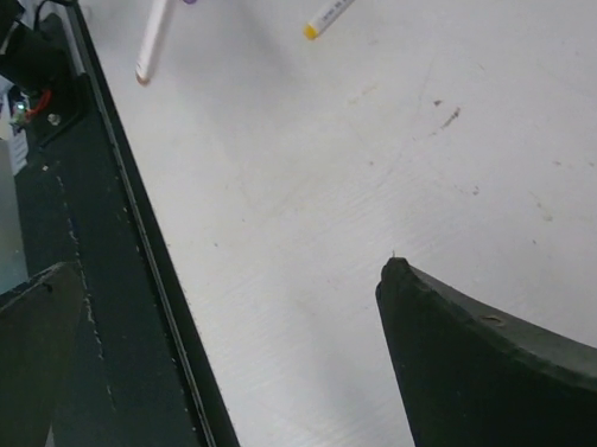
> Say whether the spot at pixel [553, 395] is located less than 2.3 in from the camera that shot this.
no
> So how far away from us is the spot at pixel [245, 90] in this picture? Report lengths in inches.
about 17.3 in
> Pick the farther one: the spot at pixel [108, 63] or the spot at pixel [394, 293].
the spot at pixel [108, 63]
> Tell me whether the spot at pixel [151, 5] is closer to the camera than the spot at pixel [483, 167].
no
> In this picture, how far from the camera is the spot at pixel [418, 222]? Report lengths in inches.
about 13.5 in
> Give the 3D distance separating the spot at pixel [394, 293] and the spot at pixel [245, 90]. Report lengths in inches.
about 13.2 in
